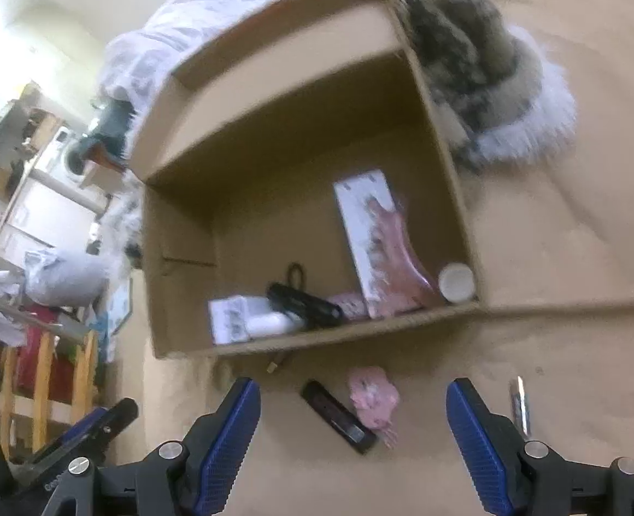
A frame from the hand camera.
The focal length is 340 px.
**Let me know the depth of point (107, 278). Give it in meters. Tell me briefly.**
Depth: 1.831 m.

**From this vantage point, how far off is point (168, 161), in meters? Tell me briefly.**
I'd estimate 0.295 m.

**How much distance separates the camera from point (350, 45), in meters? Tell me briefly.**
I'd estimate 0.230 m.

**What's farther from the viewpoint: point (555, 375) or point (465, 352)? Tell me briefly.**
Probably point (465, 352).

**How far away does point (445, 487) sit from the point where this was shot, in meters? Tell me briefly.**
0.185 m, roughly.

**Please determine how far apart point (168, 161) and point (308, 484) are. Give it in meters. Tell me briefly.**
Roughly 0.319 m.

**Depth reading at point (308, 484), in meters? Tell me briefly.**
Point (308, 484) sits about 0.238 m away.

